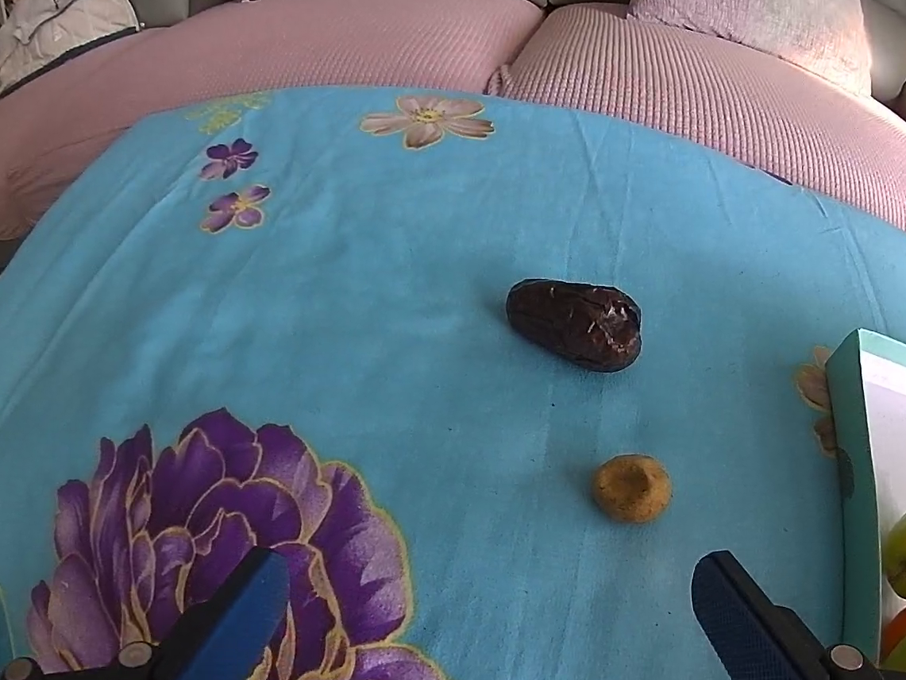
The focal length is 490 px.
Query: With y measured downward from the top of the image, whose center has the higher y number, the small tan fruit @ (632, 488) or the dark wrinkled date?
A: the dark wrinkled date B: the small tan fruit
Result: B
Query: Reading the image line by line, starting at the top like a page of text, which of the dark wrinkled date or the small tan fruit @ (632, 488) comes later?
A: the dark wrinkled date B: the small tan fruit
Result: B
